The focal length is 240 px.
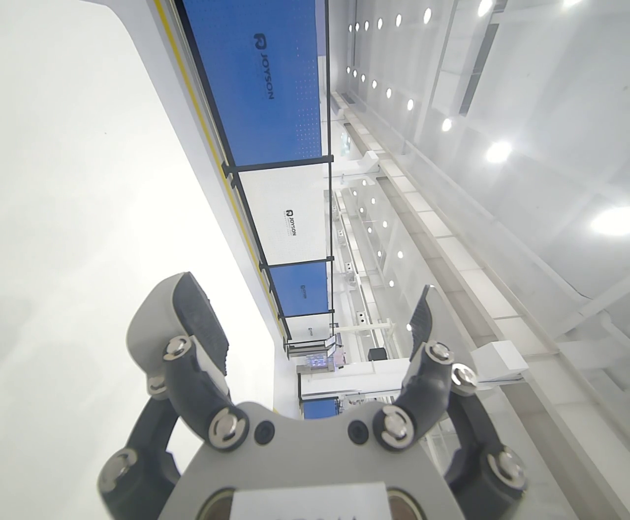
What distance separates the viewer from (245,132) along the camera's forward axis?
2.08 metres

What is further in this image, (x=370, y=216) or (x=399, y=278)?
(x=370, y=216)

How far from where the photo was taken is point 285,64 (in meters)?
1.74

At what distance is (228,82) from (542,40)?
341.3cm

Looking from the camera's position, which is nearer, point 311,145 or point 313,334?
point 311,145

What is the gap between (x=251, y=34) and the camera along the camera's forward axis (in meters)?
1.59

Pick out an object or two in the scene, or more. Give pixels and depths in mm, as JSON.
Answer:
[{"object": "table", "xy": [74, 147], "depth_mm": 206}]

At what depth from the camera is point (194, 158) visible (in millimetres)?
1714

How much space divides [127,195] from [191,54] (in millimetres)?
2214

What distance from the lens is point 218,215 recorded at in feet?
6.83

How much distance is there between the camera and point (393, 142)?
206.74 inches

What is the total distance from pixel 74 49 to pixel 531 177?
12.704ft

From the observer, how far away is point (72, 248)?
0.652 feet

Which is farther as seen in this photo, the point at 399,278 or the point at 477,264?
the point at 399,278

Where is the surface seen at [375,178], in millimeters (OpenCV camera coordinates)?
(1646, -2400, 5638)

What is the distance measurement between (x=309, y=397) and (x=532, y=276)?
351.2 cm

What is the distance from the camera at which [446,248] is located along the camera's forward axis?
363.5cm

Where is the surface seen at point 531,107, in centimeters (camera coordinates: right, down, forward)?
(258.8, -196.7, 247.9)
